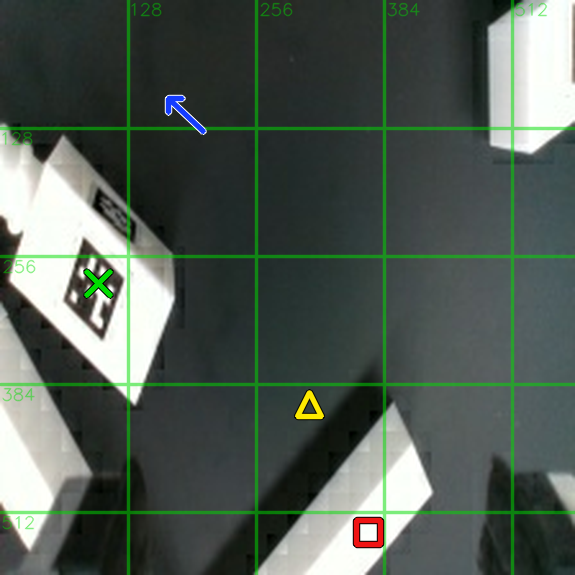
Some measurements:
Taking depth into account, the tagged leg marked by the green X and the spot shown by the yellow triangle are 12 cm apart.
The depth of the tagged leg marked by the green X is 18 cm.
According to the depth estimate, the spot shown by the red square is 22 cm from the camera.
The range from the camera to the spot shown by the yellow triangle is 23 cm.
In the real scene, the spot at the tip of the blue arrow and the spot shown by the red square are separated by 16 cm, point to point.
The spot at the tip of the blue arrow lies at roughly 21 cm from the camera.
